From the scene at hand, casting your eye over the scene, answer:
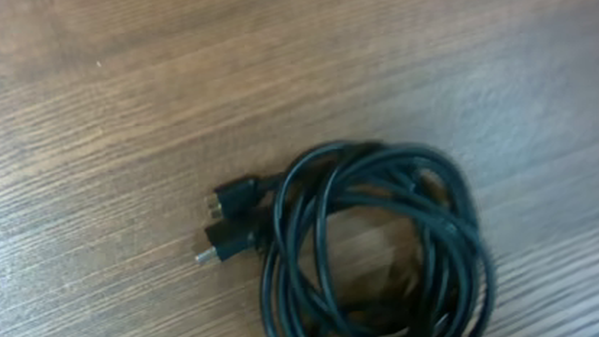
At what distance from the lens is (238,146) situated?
0.24 m

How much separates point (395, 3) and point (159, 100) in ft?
0.45

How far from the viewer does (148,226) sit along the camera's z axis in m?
0.23

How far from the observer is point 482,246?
253mm

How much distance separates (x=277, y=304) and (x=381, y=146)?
9.5cm

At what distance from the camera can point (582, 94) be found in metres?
0.30

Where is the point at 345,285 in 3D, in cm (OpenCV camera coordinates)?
(2.4, 6.3, 25.3)

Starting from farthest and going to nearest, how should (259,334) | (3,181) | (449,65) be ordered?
(449,65)
(259,334)
(3,181)

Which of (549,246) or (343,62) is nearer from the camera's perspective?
(343,62)

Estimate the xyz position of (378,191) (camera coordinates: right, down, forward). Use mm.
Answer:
(41, 13, 257)

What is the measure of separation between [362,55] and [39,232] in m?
0.19

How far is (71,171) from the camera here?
21.8 centimetres

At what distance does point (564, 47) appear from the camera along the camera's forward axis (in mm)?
296

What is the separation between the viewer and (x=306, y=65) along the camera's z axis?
0.25m

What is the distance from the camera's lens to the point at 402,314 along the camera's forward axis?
24.7cm

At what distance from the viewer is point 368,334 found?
0.757 ft

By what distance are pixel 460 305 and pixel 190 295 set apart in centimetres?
14.2

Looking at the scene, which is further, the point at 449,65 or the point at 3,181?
the point at 449,65

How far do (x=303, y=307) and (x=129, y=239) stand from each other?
92mm

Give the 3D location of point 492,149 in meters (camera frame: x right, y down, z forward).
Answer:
(0.108, -0.010, 0.280)

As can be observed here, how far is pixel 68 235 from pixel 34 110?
6.2 centimetres

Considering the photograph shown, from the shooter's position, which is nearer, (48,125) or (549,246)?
(48,125)

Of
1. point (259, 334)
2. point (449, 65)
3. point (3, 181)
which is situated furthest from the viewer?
point (449, 65)
